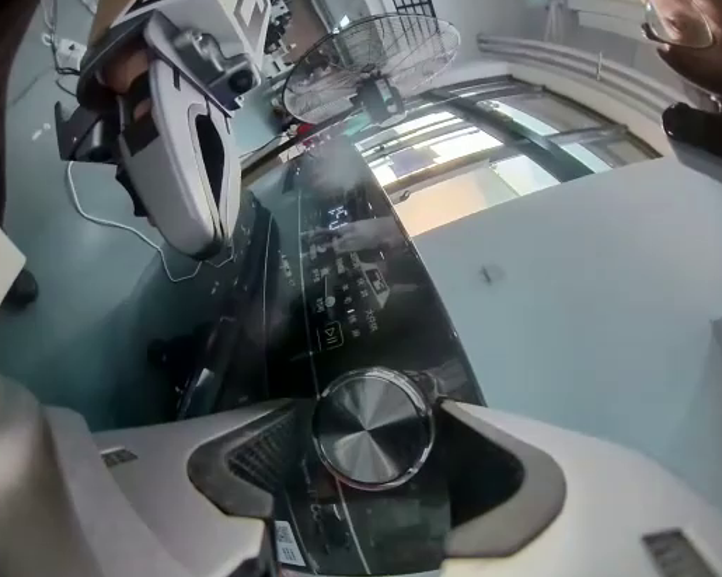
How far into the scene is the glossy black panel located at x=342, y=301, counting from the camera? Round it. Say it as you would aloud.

fifteen centimetres

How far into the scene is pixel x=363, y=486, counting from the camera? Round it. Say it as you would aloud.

seven centimetres

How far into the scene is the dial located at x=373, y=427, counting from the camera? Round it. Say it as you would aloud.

eight centimetres

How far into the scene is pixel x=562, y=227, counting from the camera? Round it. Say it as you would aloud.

eighty-five centimetres

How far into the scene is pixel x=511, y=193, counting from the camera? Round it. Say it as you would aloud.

one hundred forty-nine centimetres

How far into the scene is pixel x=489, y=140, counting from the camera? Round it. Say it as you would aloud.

one hundred eighty-nine centimetres

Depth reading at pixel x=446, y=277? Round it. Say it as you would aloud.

ninety-nine centimetres

